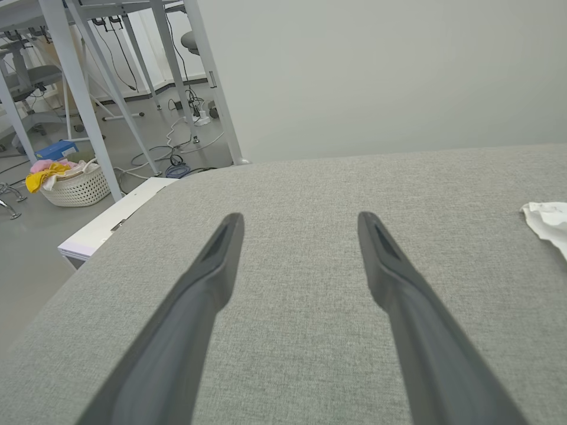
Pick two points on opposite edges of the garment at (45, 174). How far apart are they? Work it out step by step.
True size ≈ 16.9 cm
Opposite edges: (27, 187), (62, 163)
Apparent size = √((62 − 27)² + (187 − 163)²) = 42 px
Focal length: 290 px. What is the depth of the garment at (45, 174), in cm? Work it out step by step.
Depth = focal length × true size ÷ apparent size = 290 × 16.9 ÷ 42 = 116.7 cm
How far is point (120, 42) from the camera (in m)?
2.45
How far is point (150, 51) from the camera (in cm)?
274.7
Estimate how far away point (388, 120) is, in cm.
59.3
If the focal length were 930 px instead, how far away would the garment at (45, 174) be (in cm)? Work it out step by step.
Depth = focal length × true size ÷ apparent size = 930 × 16.9 ÷ 42 = 374.2 cm
